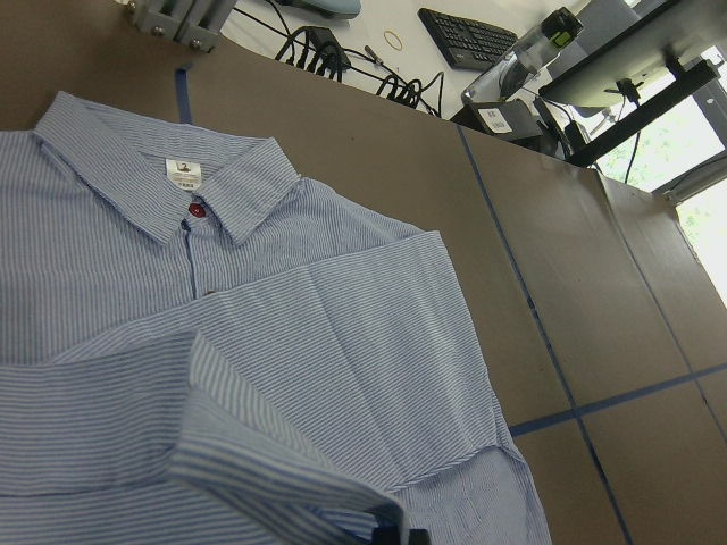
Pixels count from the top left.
Along the viewing axis, the spot at [258, 78] lies beyond the spot at [406, 504] by 12.1 cm.
Along the viewing axis, the spot at [399, 99] lies beyond the spot at [387, 139] by 17.2 cm.
Along the viewing axis, the spot at [593, 461] lies beyond the spot at [91, 267] by 24.1 cm.
Along the viewing axis, the white neck label @ [183, 170] lies beyond the spot at [70, 470] by 14.8 cm.
From the white neck label @ [183, 170] to the spot at [399, 99] it is 45.5 cm.
As the crow flies, the spot at [406, 504] to the spot at [593, 461] is 28.2 cm.
